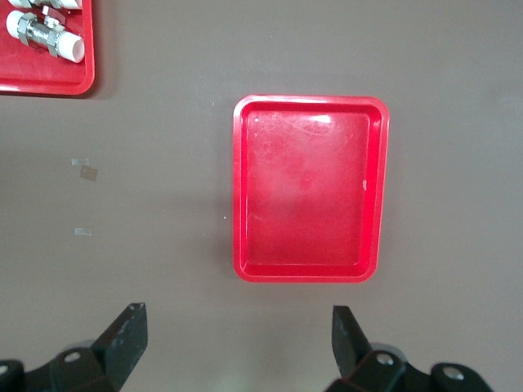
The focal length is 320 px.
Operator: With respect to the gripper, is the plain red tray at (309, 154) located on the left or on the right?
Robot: Going by the photo, right.
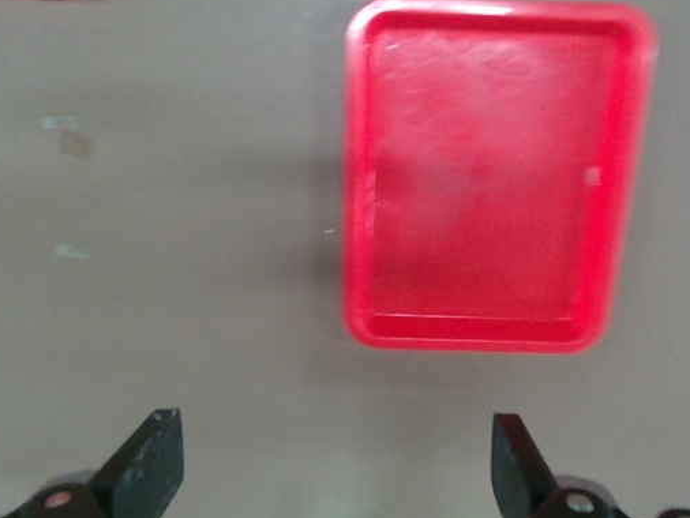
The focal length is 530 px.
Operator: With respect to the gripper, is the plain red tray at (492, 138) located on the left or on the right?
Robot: Going by the photo, right.
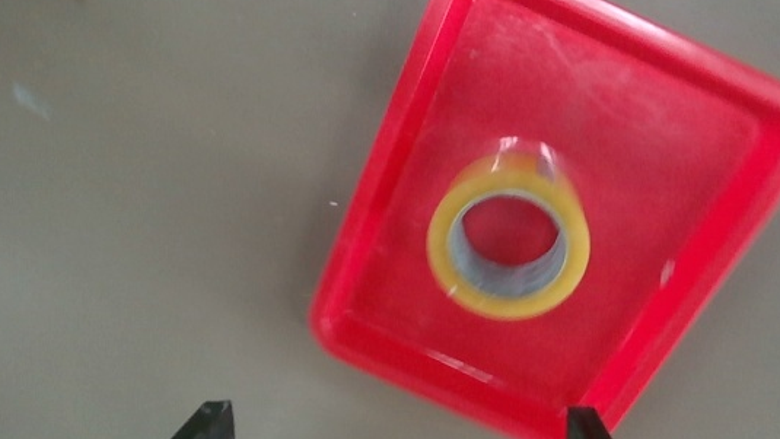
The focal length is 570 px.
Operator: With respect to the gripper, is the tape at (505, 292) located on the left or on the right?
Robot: Going by the photo, right.
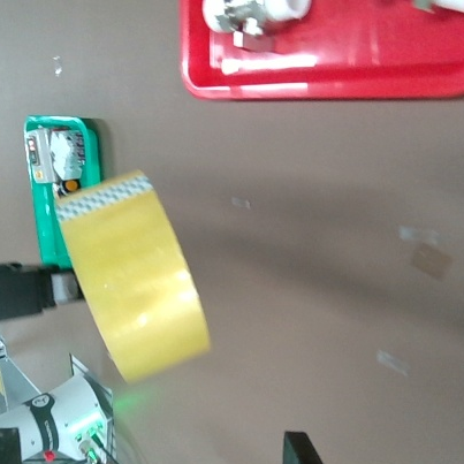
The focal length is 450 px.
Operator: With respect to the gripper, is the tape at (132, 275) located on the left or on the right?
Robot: Going by the photo, left.
